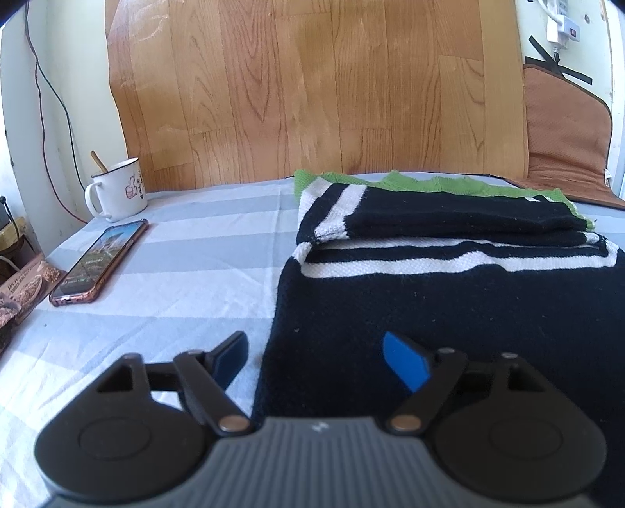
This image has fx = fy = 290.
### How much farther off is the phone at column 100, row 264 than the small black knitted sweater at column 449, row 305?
Approximately 7.3 centimeters.

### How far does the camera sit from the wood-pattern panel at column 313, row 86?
Approximately 39.1 centimeters.

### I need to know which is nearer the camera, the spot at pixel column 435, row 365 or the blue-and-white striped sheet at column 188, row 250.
The spot at pixel column 435, row 365.

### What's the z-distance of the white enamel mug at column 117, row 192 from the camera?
Approximately 35.4 centimeters.

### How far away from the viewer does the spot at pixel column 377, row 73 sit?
Approximately 37.5 centimeters.

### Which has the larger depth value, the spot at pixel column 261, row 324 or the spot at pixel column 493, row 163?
The spot at pixel column 493, row 163.

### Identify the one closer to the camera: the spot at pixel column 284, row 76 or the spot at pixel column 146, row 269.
The spot at pixel column 146, row 269.

